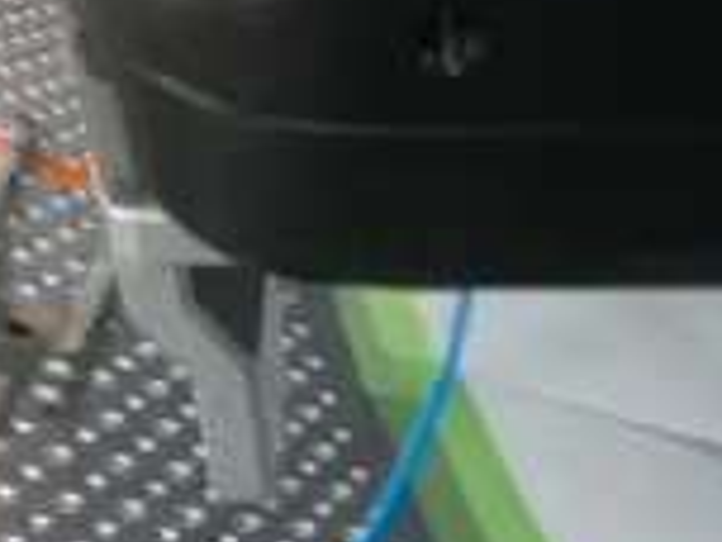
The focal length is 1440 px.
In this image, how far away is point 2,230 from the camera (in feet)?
0.866

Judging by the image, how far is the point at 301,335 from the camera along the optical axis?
0.561 metres

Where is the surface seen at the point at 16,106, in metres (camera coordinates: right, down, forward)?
(-0.140, -0.066, 0.603)

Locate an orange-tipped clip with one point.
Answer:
(68, 173)

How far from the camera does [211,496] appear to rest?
1.511ft

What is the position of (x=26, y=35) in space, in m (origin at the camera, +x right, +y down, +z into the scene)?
(-0.148, -0.103, 0.658)

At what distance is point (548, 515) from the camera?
0.539 metres

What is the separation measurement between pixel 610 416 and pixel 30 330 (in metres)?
0.389

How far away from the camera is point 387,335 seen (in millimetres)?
590

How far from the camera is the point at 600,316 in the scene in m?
0.712

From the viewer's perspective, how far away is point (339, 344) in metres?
0.568

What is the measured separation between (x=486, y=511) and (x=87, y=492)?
0.156 meters

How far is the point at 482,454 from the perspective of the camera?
1.804 ft
